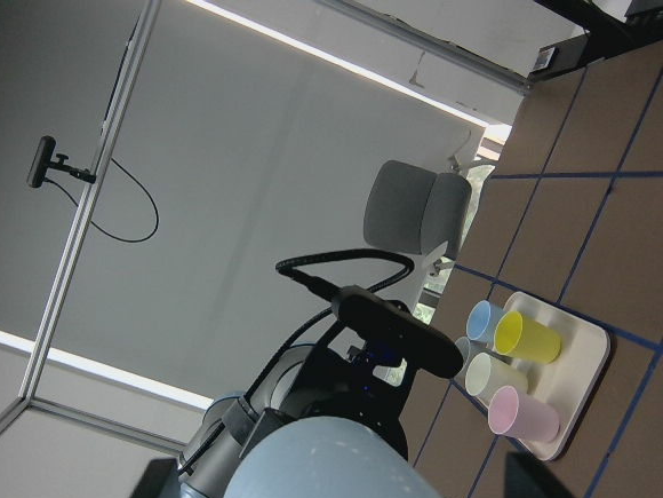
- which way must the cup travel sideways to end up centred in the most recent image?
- Left
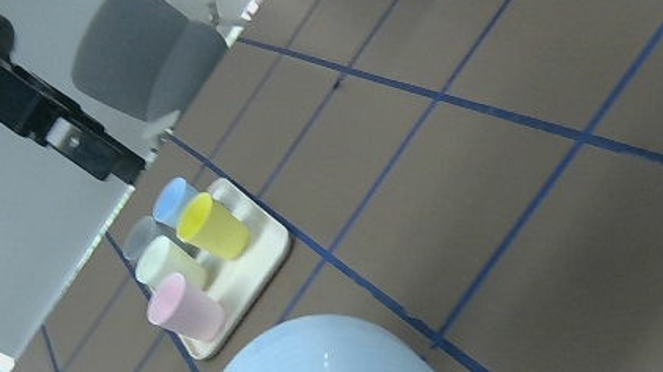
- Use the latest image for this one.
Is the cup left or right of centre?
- Left
